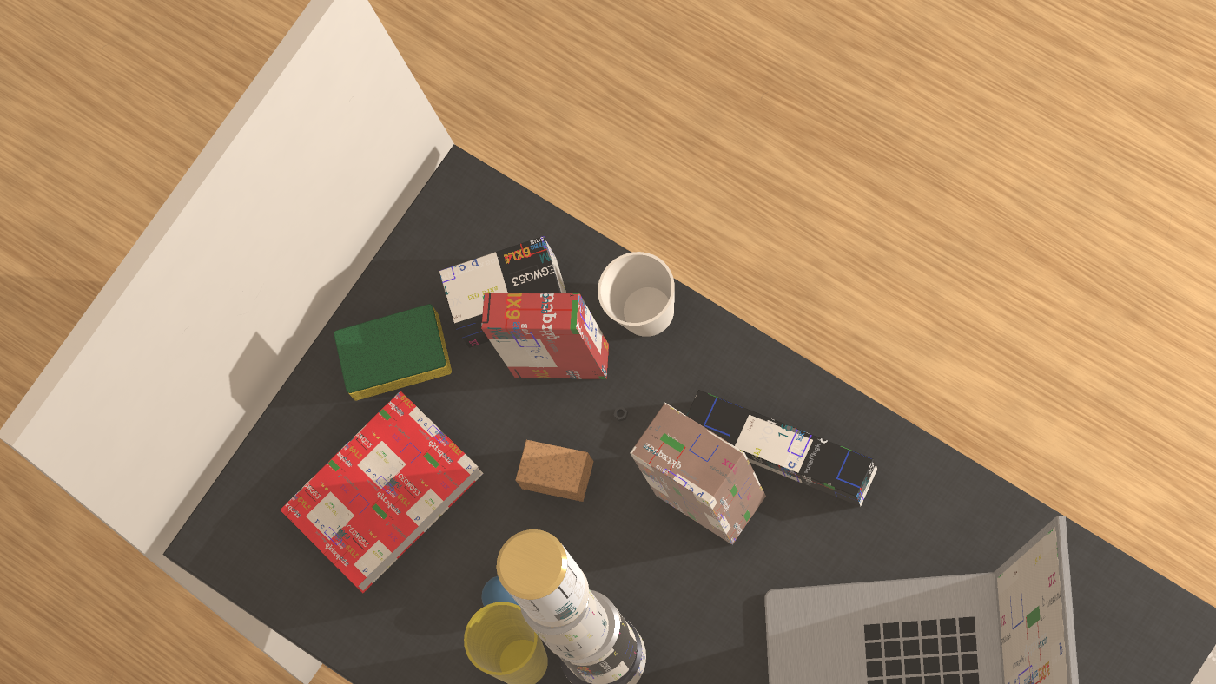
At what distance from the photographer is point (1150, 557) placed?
13.689ft

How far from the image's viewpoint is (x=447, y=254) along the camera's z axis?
369.7 cm

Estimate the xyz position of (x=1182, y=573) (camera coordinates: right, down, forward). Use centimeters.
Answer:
(68.9, 27.8, 416.0)

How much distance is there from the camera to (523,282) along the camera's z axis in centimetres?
359.6

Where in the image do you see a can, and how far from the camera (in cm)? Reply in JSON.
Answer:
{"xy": [543, 578], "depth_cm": 316.4}

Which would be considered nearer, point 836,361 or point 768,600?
point 768,600

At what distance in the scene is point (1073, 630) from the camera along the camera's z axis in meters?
3.246

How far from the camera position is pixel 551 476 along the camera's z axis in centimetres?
356.4

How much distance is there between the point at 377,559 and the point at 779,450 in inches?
16.97

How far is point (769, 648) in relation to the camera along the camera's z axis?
349.6 cm

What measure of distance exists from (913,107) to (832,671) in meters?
1.125

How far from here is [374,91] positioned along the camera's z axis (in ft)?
11.619

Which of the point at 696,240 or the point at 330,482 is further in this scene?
the point at 696,240

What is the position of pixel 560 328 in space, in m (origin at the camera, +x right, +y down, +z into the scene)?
(-0.047, -0.013, 3.464)

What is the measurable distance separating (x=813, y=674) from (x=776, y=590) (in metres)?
0.095

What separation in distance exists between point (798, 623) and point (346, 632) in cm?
47.2

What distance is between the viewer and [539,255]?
3.602 metres
